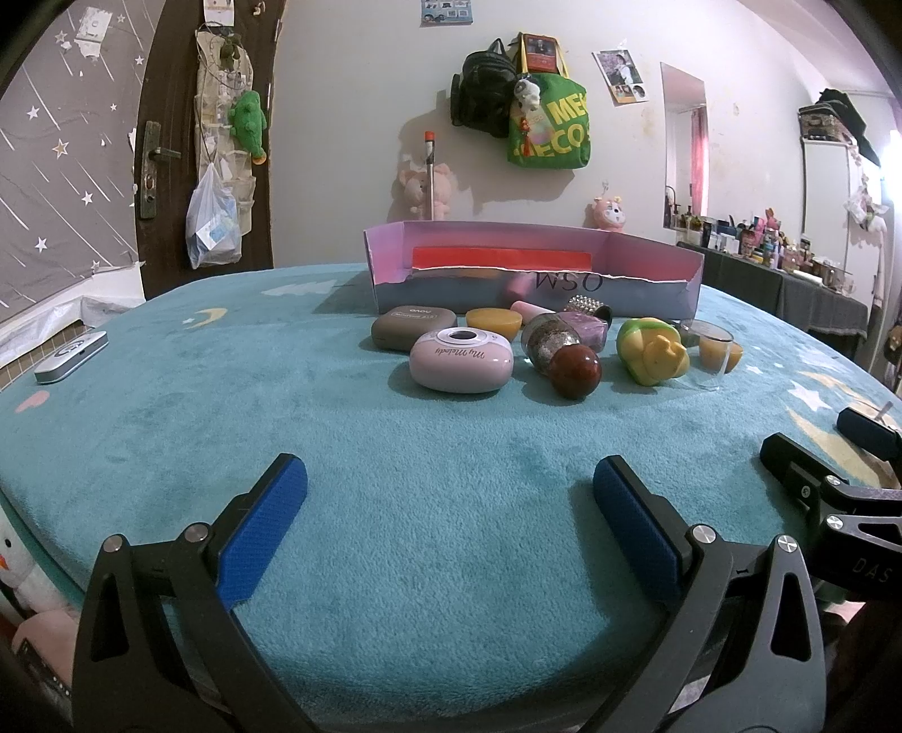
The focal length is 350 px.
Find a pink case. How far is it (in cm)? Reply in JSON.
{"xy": [465, 360], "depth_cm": 15.7}
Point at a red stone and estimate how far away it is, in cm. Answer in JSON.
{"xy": [574, 370], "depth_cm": 15.3}
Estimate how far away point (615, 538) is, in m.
0.087
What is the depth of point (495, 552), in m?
0.087
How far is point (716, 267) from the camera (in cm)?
107.1
